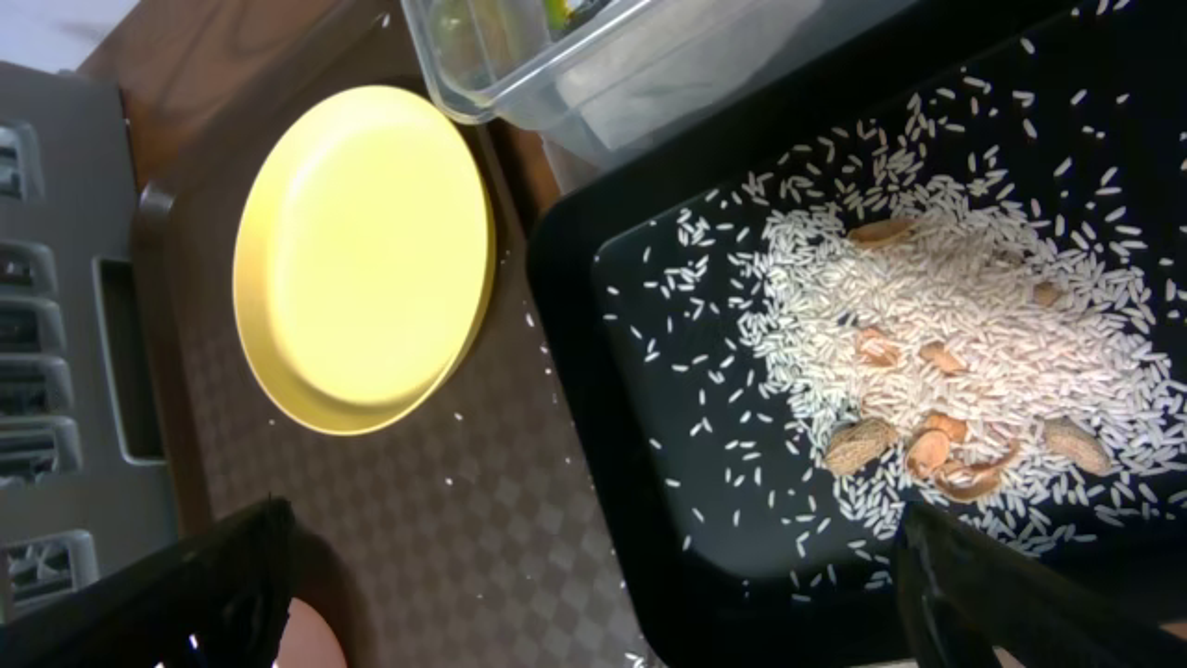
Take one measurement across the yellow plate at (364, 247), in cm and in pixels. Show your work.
Real span ~ 18.1 cm
Edge pixels: (363, 88), (363, 431)
Span in pixels = 431 - 88 = 343 px
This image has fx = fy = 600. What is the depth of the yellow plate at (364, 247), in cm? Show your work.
Depth = focal length * real span / span in pixels = 600 * 18.1 / 343 = 31.7 cm
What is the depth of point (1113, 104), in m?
0.19
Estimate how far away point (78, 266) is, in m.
0.40
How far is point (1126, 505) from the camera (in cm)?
18.4
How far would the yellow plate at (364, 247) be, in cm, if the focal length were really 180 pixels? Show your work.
Depth = focal length * real span / span in pixels = 180 * 18.1 / 343 = 9.5 cm
